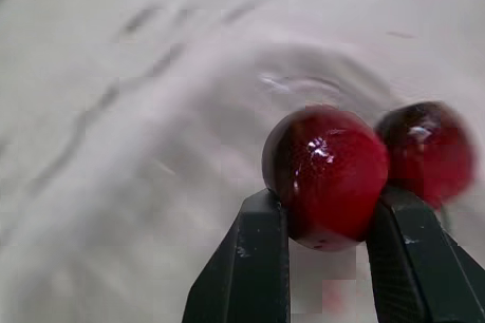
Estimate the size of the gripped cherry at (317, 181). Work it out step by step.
Real size ~ 2.8 cm
Edges: (295, 238), (345, 112)
Size in pixels = sqrt((345 - 295)**2 + (238 - 112)**2) = 136 px
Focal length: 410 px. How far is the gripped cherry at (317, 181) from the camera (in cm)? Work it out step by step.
Depth = focal length * real size / size in pixels = 410 * 2.8 / 136 = 8.4 cm
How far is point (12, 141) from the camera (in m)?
0.116
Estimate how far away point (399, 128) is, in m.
0.097
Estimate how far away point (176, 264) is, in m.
0.120
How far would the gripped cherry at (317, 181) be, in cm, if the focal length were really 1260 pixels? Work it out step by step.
Depth = focal length * real size / size in pixels = 1260 * 2.8 / 136 = 25.9 cm
